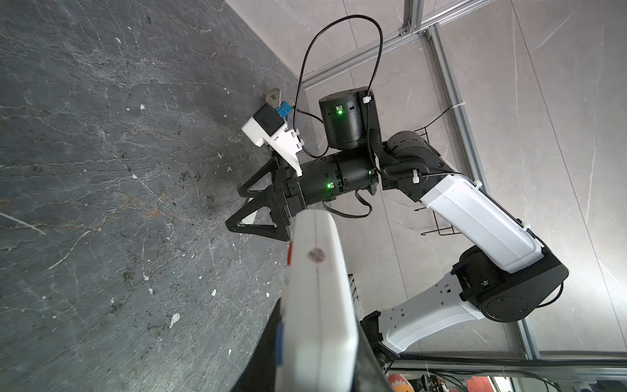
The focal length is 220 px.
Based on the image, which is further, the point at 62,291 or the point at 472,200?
the point at 472,200

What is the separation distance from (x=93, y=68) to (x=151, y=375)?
0.27m

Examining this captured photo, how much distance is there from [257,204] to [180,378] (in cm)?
17.6

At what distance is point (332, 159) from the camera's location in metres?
0.30

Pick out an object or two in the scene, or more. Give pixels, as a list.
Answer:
- remote control (318, 305)
- battery cover (248, 216)

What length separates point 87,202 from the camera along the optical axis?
184mm

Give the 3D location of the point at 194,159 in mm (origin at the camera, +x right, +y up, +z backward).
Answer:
(-159, 33, -295)

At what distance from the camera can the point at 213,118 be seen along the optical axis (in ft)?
1.14

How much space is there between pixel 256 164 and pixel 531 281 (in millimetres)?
454

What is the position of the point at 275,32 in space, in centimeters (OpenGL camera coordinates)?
(-10.6, 40.4, -62.0)

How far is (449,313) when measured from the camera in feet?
1.24

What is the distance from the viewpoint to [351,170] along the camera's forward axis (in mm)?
295

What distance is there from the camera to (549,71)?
63.2 centimetres

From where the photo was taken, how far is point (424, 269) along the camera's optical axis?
0.75 meters

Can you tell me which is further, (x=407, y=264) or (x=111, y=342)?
(x=407, y=264)

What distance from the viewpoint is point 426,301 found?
41.0cm

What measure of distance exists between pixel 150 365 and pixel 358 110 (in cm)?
31.8

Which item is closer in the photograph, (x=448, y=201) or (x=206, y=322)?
(x=206, y=322)
